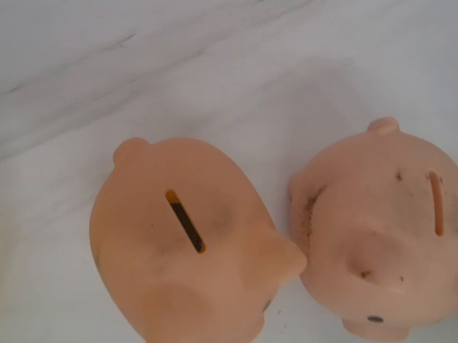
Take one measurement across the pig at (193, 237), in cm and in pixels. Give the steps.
Physical span ≈ 8.7 cm
Endpoints: (111, 297), (256, 192)
Span in the image = √((256 - 111)² + (297 - 192)²) = 179 px
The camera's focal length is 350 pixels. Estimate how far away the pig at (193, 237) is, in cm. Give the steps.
Distance = focal length · physical span / span in the image = 350 · 8.7 / 179 = 17.0 cm
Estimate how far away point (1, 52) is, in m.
0.261
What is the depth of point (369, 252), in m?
0.173
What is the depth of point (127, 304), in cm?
16.5
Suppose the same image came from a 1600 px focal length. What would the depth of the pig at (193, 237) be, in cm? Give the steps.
Distance = focal length · physical span / span in the image = 1600 · 8.7 / 179 = 77.8 cm
